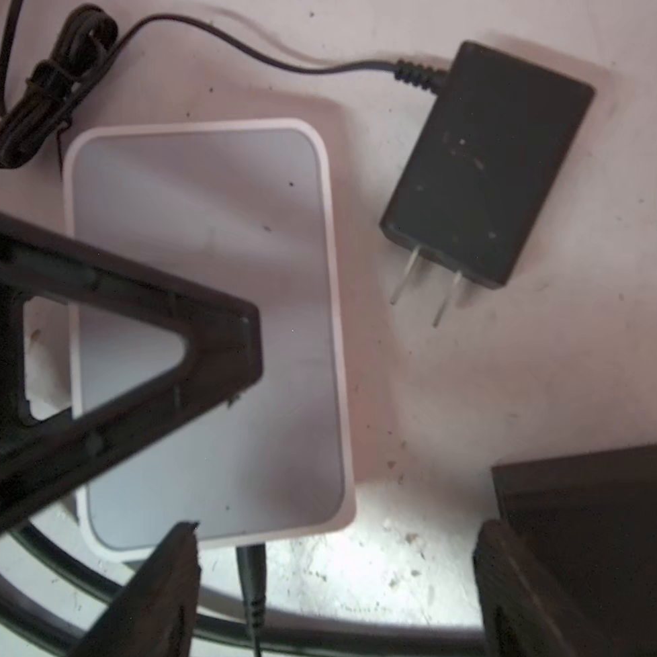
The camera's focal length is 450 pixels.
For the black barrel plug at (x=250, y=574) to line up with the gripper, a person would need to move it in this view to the right.
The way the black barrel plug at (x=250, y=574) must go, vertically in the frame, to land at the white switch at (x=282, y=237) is up.
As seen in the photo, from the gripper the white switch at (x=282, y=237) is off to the left.
